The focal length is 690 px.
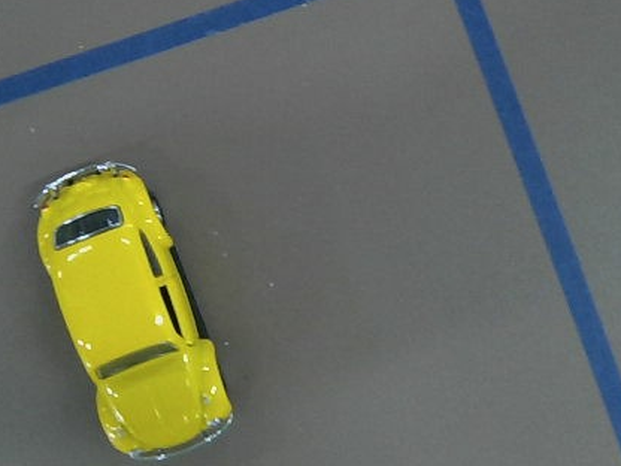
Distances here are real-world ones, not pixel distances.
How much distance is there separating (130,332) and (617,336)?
188 millimetres

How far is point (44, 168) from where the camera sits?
0.891 feet

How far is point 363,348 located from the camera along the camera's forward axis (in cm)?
27.6

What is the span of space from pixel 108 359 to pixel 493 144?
168 millimetres

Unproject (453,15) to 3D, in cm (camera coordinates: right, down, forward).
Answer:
(5.7, -8.7, 27.7)

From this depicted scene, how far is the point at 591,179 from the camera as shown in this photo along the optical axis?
279 mm

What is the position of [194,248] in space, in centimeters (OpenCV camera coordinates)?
(-4.6, 0.6, 27.3)

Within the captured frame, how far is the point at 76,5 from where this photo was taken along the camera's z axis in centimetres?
27.2

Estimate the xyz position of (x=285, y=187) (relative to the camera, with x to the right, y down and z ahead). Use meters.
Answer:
(-0.010, -0.018, 0.275)

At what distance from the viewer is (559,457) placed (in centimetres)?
27.8

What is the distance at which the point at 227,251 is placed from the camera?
27.4 cm

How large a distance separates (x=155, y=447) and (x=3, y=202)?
0.114 m

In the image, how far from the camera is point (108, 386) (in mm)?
243

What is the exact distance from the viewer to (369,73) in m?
0.276

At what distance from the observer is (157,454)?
0.258m

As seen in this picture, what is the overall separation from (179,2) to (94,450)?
182mm

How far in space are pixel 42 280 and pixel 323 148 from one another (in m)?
0.124

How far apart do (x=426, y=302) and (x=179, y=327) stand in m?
0.098
